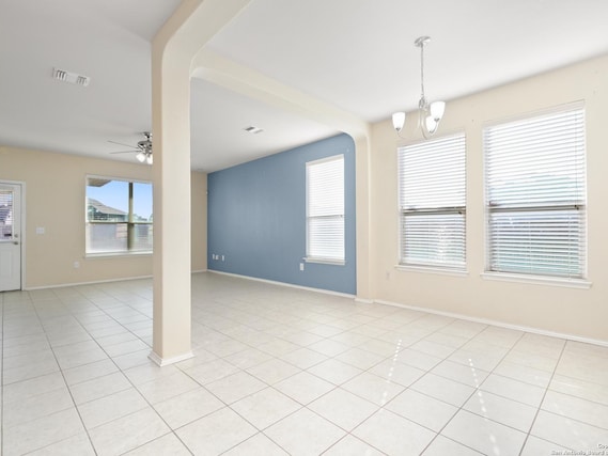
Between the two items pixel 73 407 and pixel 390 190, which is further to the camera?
pixel 390 190

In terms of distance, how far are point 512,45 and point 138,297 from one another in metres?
5.96

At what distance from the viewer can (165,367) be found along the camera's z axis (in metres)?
2.54

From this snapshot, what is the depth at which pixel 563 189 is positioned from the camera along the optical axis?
3181 mm

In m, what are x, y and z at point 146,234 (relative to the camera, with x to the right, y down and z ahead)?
(-3.75, 0.15, 7.32)

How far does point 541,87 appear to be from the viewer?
3270 millimetres

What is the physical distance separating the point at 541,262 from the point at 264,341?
3.05 meters

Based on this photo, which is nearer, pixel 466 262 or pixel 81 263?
pixel 466 262

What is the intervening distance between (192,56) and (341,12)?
49.1 inches

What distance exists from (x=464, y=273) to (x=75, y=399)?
13.0 ft

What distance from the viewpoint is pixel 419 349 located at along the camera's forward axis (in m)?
2.92

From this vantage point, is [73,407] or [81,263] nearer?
[73,407]

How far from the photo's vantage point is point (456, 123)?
3868mm

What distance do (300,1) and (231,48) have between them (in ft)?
2.77

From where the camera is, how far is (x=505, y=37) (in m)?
2.62

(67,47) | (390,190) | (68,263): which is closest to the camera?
(67,47)

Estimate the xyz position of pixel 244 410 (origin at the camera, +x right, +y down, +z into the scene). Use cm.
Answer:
(-38, 116, 195)

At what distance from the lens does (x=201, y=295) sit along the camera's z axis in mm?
5364

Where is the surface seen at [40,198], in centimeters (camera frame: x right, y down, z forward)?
(-511, -58, 591)

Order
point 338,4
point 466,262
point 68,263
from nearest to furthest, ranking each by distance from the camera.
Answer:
point 338,4 < point 466,262 < point 68,263

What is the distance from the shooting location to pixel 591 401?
2.05 metres

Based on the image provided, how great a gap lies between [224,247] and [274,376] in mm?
5686

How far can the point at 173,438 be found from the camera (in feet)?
5.56
